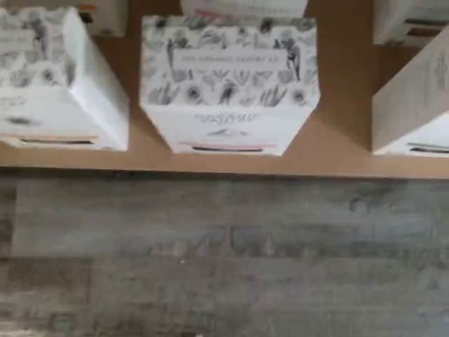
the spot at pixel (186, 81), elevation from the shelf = 18.0 centimeters.
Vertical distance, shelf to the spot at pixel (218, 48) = 18.2 centimeters.
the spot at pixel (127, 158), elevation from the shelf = 0.0 centimeters.
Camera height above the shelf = 45.6 centimeters.
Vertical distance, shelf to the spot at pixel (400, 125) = 8.5 centimeters.
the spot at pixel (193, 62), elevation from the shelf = 18.1 centimeters.
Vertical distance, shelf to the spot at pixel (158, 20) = 17.9 centimeters.
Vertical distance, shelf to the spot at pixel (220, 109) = 17.4 centimeters.
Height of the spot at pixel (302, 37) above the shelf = 18.5 centimeters.
